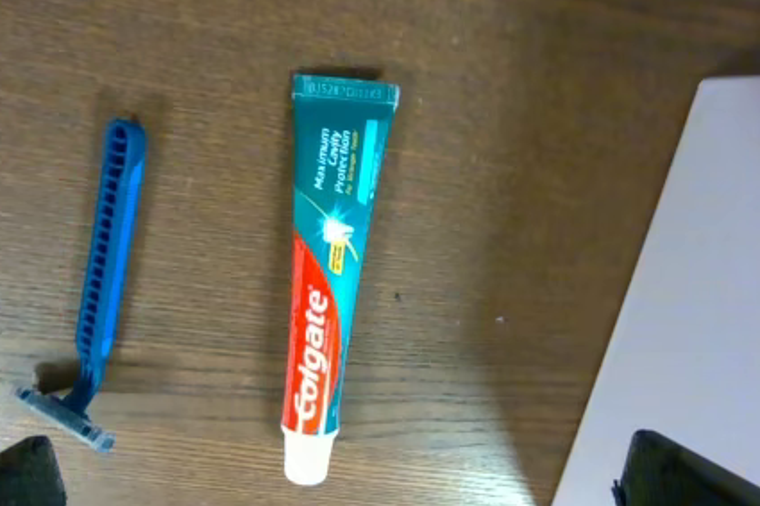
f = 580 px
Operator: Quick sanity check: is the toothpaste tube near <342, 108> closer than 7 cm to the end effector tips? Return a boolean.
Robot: false
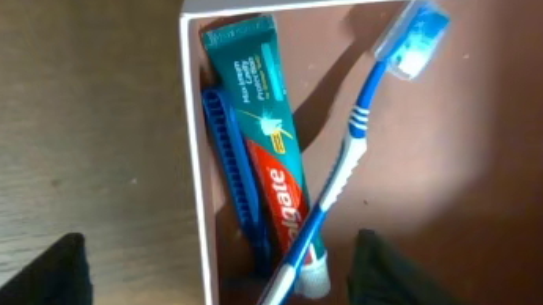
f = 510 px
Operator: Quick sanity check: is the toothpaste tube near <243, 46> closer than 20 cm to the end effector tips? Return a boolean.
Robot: true
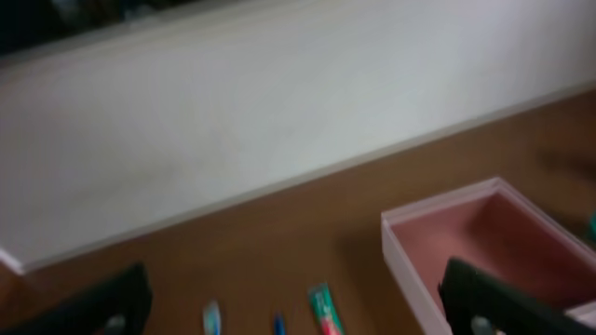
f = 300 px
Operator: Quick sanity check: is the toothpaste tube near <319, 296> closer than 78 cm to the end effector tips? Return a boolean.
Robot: true
